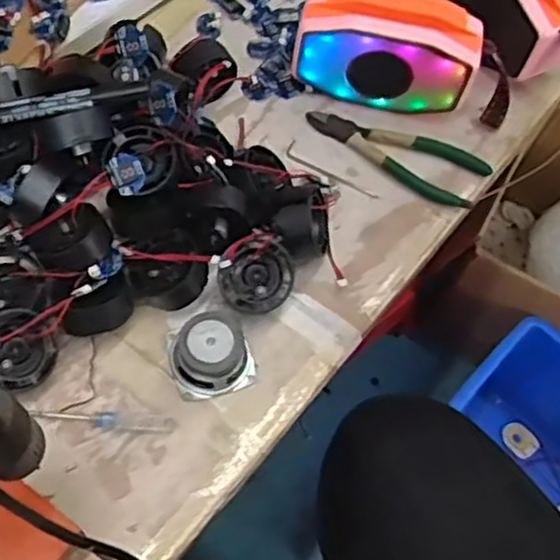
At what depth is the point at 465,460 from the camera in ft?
1.948

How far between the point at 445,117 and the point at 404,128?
0.125ft

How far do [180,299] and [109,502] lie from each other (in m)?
0.143

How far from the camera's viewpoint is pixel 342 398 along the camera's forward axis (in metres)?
1.281

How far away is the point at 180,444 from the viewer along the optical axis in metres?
0.482

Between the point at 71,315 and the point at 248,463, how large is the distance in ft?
0.496

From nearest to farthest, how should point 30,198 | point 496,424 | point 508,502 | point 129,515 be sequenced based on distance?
point 129,515 < point 30,198 < point 508,502 < point 496,424

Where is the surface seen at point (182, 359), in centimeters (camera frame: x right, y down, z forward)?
(-6.5, 5.3, 48.7)

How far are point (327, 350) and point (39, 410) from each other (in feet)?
0.662

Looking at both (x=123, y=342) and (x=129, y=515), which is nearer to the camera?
(x=129, y=515)

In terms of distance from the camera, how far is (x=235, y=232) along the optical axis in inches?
20.67

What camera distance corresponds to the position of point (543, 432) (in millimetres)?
1230

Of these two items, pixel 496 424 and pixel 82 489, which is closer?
pixel 82 489

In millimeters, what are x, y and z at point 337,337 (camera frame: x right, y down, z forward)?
(41, 40, 531)

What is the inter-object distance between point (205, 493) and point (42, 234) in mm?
213

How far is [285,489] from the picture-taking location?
1.190 m

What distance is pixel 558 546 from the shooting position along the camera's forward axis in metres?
0.562

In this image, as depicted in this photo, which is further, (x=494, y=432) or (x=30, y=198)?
(x=494, y=432)

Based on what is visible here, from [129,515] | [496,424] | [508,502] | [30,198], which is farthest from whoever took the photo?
[496,424]

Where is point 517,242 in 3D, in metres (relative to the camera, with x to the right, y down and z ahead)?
(0.442, -0.071, 1.419)

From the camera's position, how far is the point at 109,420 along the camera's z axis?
484 mm

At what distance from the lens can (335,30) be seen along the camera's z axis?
581mm

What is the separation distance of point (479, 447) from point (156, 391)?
0.909 feet
